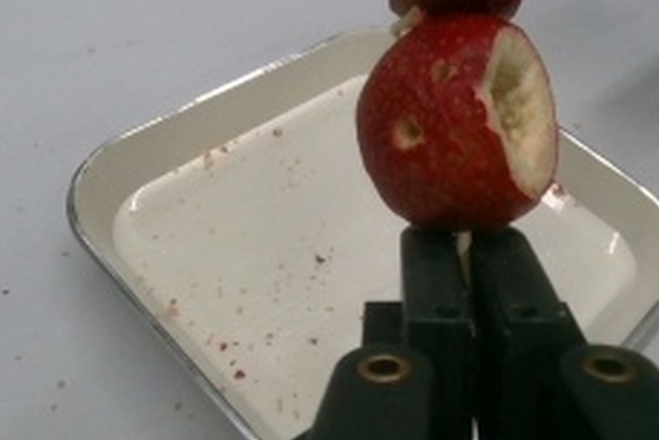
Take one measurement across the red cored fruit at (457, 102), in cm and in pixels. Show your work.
Actual span ≈ 3.0 cm
Edges: (457, 15), (457, 228)
Apparent span = 228 − 15 = 213 px
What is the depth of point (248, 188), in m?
0.208
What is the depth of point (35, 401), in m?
0.158
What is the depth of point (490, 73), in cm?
8.0
